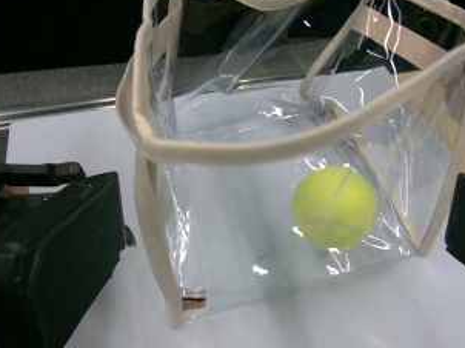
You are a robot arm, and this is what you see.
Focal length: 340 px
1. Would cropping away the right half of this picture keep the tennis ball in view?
No.
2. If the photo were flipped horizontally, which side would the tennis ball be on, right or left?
Left.
